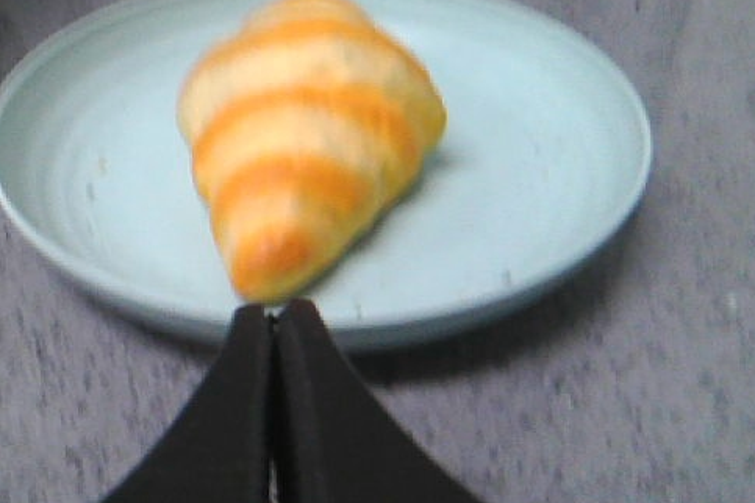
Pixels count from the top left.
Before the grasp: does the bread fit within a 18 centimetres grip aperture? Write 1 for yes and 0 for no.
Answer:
1
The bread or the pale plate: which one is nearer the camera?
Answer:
The bread.
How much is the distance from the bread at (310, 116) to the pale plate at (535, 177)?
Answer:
8.3 centimetres.
